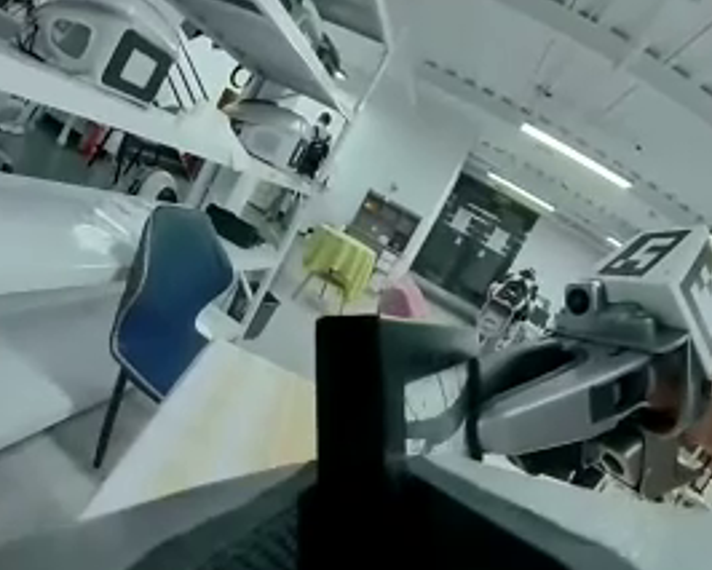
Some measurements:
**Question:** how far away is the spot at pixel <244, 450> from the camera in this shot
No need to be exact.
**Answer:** 0.4m

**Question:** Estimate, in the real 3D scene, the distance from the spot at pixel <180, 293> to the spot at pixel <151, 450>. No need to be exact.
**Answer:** 0.8m

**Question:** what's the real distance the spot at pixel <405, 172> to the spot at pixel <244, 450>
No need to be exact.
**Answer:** 3.9m

